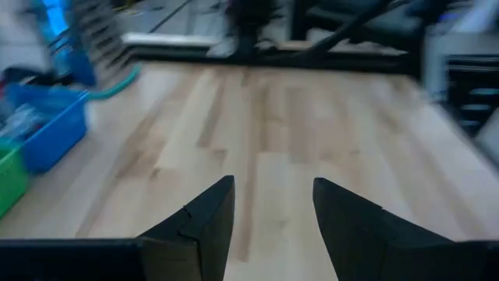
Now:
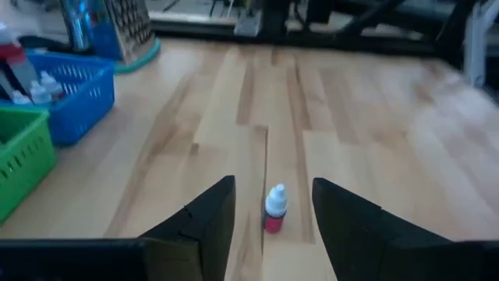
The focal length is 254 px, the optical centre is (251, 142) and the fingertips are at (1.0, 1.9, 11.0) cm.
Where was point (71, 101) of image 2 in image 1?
[42, 132]
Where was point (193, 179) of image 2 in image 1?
[151, 202]
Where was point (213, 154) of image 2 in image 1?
[172, 178]
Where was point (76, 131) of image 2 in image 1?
[48, 159]
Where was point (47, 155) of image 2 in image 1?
[18, 184]
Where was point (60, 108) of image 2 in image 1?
[29, 142]
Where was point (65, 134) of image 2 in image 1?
[37, 163]
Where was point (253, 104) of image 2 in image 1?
[217, 127]
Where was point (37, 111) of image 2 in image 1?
[10, 143]
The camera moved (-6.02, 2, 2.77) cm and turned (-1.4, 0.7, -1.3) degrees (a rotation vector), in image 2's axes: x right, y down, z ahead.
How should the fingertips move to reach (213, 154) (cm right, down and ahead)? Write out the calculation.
In image 1: (172, 178)
Lens distortion: small
Corrected for the turn = (172, 178) rotated by (1.4, -0.7, 1.3) degrees = (168, 170)
Disparity in x = 168 - 213 = -45 px
Pixels from centre = 168 - 251 = -83 px
Depth = (focal length * move right - pixels from centre * move ahead) / disparity = (254 * (-6.02) - (-83) * 2.77) / (-45) = (-1529.08 - (-229.91)) / (-45) = -1299.17 / (-45) = 28.9 cm
Right of the camera = (x - centre x) * depth / focal length = (213 - 251) * 28.9 / 254 = -4.3 cm
Down from the camera = (y - centre y) * depth / focal length = (154 - 142) * 28.9 / 254 = 1.4 cm
Offset = (right, down, depth) - fingertips = (-4.3, 1.4, 28.9) - (1.0, 1.9, 11.0) = (-5.3, -0.5, 17.9) cm
Between the fingers? no
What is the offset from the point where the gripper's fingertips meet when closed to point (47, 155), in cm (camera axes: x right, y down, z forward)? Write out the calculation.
In image 1: (18, 184)
Lens distortion: small
Corrected for the turn = (18, 184) rotated by (1.4, -0.7, 1.3) degrees = (12, 173)
Disparity in x = 12 - 47 = -35 px
Pixels from centre = 12 - 251 = -239 px
Depth = (focal length * move right - pixels from centre * move ahead) / disparity = (254 * (-6.02) - (-239) * 2.77) / (-35) = (-1529.08 - (-662.03)) / (-35) = -867.05 / (-35) = 24.8 cm
Right of the camera ≈ -20.2 cm
Down from the camera ≈ 1.3 cm
Offset = (right, down, depth) - fingertips = (-20.2, 1.3, 24.8) - (1.0, 1.9, 11.0) = (-21.2, -0.6, 13.8) cm
Between the fingers? no
